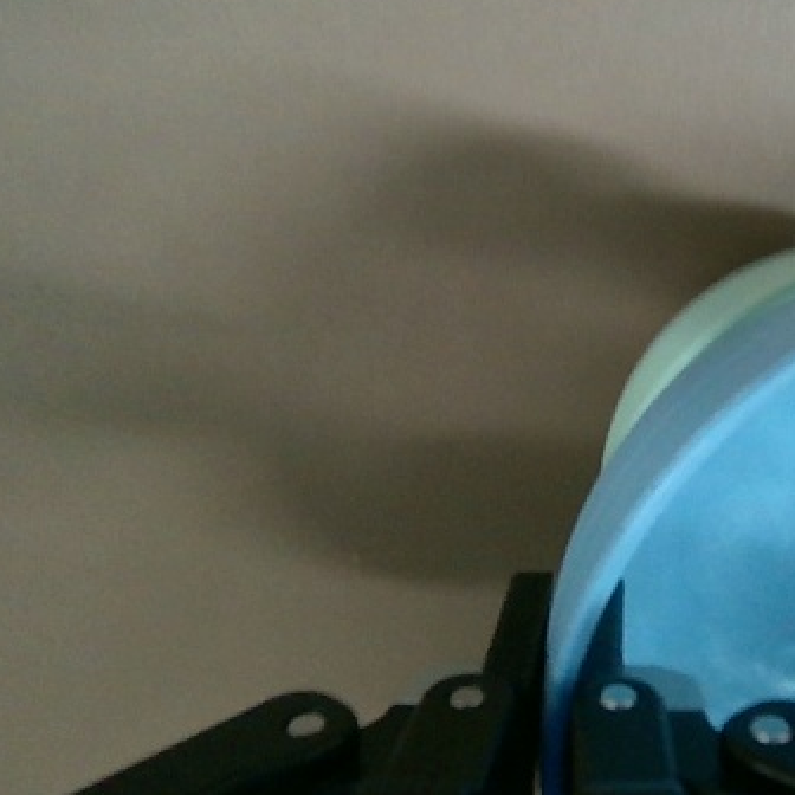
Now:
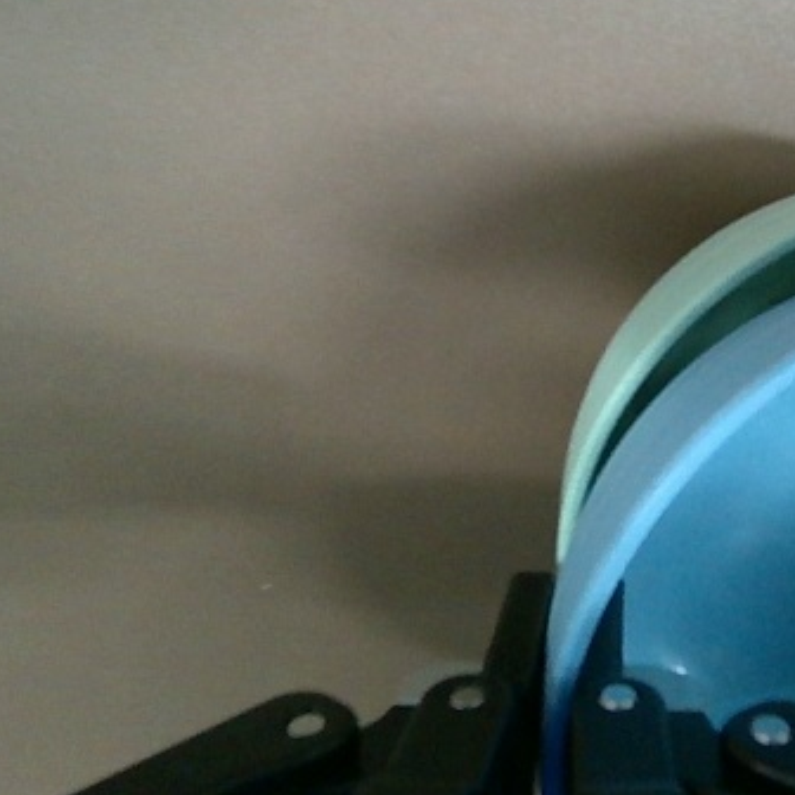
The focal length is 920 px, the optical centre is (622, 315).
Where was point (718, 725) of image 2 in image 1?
moved
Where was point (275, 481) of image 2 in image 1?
[374, 479]
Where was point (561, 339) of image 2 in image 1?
[598, 370]
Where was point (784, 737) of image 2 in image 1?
on the gripper
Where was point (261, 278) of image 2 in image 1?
[373, 323]
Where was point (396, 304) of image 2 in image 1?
[473, 342]
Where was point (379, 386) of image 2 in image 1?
[457, 406]
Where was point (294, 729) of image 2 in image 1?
on the gripper
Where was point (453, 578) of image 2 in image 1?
[507, 557]
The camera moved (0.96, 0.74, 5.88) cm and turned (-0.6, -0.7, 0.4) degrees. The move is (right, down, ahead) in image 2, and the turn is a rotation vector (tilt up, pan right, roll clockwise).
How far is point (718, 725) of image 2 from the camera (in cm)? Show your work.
In image 1: it moved, so can't triangulate
Estimated depth: about 17.8 cm
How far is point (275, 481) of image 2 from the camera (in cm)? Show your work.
In image 1: (374, 479)
Lens distortion: small
With the camera's turn undone = (374, 479) rotated by (0.6, 0.7, -0.4) degrees = (388, 470)
Parallax in x = 388 - 275 = 113 px
Pixels from centre = 388 - 622 = -234 px
Depth = (focal length * move right - pixels from centre * move ahead) / parallax = (920 * 0.96 - (-234) * 5.88) / 113 = (883.2 - (-1375.92)) / 113 = 2259.12 / 113 = 20.0 cm
